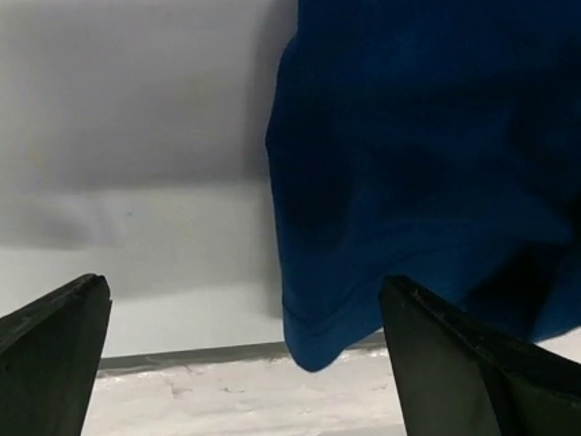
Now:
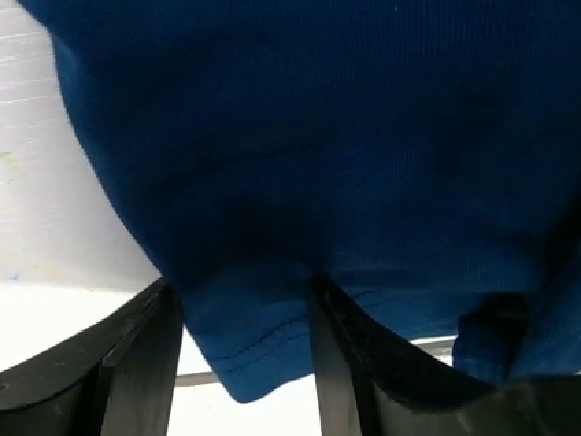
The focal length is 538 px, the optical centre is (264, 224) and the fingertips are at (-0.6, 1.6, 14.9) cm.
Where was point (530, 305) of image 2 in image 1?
[553, 260]
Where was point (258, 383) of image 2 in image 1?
[325, 349]
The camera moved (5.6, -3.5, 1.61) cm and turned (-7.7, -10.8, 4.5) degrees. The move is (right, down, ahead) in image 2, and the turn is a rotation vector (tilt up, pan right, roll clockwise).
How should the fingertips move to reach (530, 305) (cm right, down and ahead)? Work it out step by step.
In image 1: (553, 260)
Lens distortion: small
With the camera's turn undone = (553, 260) rotated by (7.7, 10.8, -4.5) degrees = (701, 157)
Disparity in x = 701 - 530 = 171 px
Pixels from centre = 701 - 264 = 437 px
Depth = (focal length × move right - pixels from centre × move ahead) / disparity = (538 × 5.6 - 437 × 1.61) / 171 = (3012.8 - 703.57) / 171 = 2309.23 / 171 = 13.5 cm
Right of the camera = (x - centre x) × depth / focal length = (530 - 264) × 13.5 / 538 = 6.7 cm
Down from the camera = (y - centre y) × depth / focal length = (305 - 224) × 13.5 / 538 = 2.0 cm
Offset = (right, down, depth) - fingertips = (6.7, 2.0, 13.5) - (-0.6, 1.6, 14.9) = (7.3, 0.4, -1.4) cm
Is that point where the fingertips would close? no
